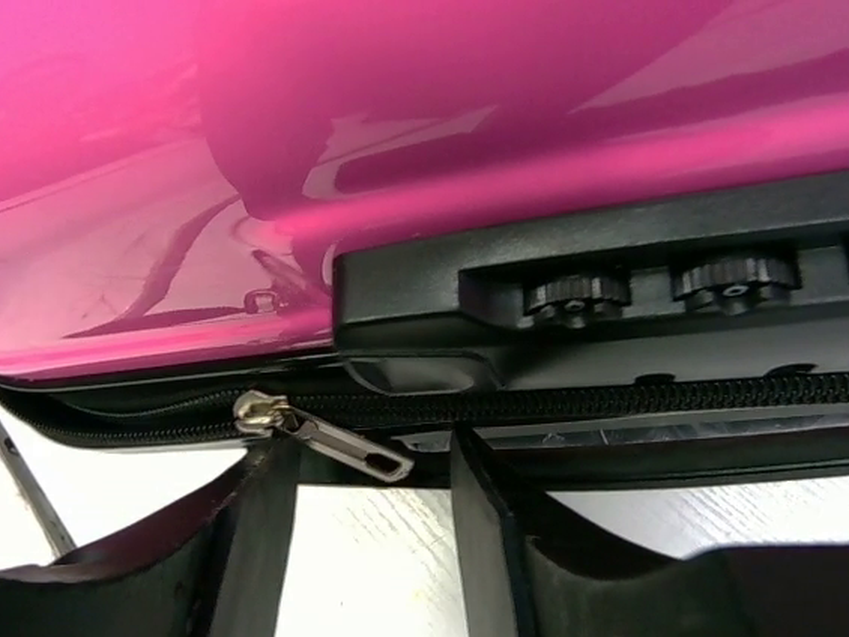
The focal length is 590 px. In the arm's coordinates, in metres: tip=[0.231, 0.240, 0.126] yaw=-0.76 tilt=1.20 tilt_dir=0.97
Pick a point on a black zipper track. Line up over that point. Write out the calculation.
Black zipper track: at (202, 419)
Where the gripper would land: (376, 448)
Gap right in the image ≈ -0.044 m
Gap up in the image ≈ 0.008 m
Image right, in the arm's axes = (cos(yaw), sin(yaw)) = (cos(-0.76), sin(-0.76)) = (0.725, -0.689)
Image up, in the arm's axes = (-sin(yaw), cos(yaw)) = (0.689, 0.725)
Move = gap right × image right + gap up × image up = -0.044 × (0.725, -0.689) + 0.008 × (0.689, 0.725) = (-0.026, 0.036) m
Goal = tip + move = (0.231, 0.240) + (-0.026, 0.036) = (0.205, 0.276) m
Distance to move = √((-0.026)² + 0.036²) = 0.044 m
Lined up before the move (within 0.02 m)? 0.044 ≥ 0.02, so no
